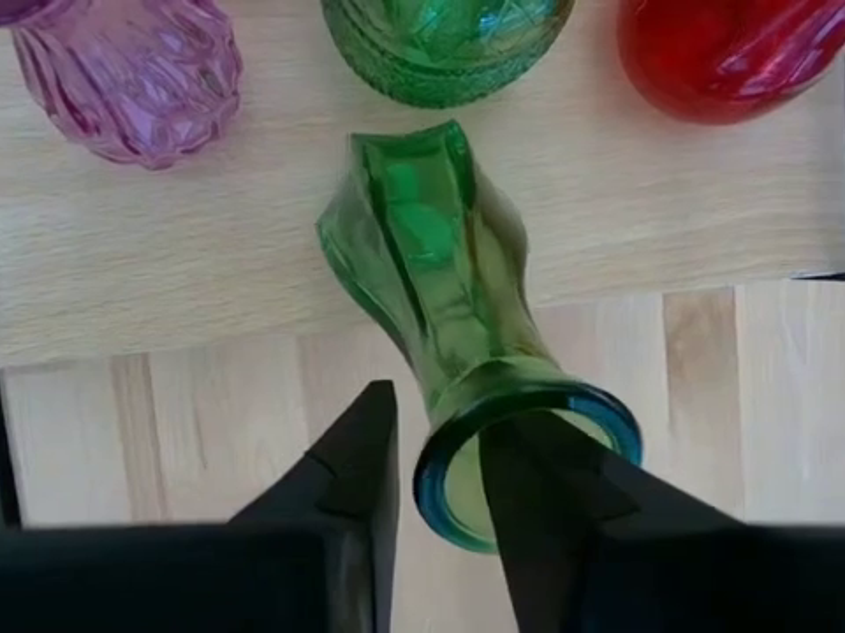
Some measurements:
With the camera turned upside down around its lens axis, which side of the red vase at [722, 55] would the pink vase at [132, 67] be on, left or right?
right

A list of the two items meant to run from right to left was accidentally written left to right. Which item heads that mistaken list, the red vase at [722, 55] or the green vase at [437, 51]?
the green vase

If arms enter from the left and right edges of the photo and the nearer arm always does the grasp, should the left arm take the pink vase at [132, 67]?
yes

